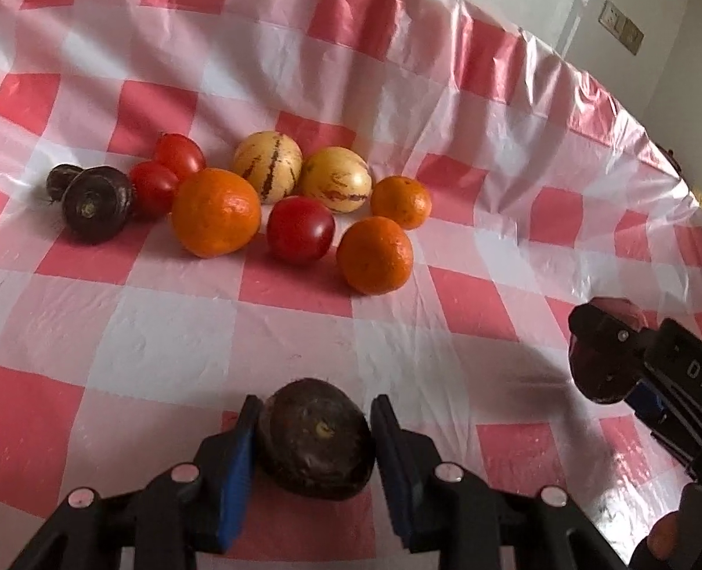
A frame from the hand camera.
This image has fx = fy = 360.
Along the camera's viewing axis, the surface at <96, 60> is 15.7 cm out.
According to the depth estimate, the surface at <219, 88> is 19.5 cm from the camera.
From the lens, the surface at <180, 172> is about 18.6 cm away.
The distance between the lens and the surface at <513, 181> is 26.3 cm.
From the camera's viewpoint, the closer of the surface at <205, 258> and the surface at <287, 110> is the surface at <205, 258>.
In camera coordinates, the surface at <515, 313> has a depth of 22.5 cm.
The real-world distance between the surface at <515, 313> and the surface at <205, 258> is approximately 19.5 cm.
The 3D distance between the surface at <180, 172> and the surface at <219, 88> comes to 6.4 cm.
